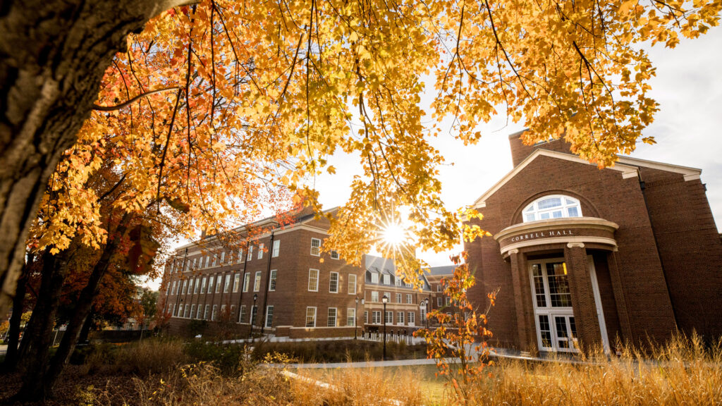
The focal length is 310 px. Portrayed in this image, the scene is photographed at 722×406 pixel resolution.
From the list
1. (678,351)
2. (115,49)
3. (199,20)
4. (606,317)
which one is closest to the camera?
(115,49)

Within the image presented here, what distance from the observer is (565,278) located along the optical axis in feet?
57.0

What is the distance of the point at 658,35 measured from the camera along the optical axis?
382 centimetres

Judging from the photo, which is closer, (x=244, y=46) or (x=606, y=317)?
(x=244, y=46)

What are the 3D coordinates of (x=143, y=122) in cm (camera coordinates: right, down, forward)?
(-401, -149, 580)

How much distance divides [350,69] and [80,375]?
1180cm

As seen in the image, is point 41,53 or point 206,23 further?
point 206,23

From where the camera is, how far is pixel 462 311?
634 centimetres

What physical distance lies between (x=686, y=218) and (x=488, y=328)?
38.7ft

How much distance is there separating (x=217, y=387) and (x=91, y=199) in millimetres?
4352

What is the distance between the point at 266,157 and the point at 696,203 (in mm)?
22071

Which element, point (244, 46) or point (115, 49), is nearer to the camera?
point (115, 49)

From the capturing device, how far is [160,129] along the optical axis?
21.7ft

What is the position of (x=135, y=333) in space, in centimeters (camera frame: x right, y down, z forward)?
(-1896, 1095, 2648)

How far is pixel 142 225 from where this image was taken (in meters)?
2.46

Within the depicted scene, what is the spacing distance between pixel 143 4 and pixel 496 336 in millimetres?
21719

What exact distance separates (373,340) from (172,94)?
23089 mm

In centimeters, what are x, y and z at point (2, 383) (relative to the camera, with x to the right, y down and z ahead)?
(-1017, 511, 892)

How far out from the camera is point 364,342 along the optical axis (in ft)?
73.2

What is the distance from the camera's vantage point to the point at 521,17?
4996 mm

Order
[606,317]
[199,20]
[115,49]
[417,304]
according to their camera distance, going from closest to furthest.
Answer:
[115,49] < [199,20] < [606,317] < [417,304]

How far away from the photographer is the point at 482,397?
16.6 feet

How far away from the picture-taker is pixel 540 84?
4805mm
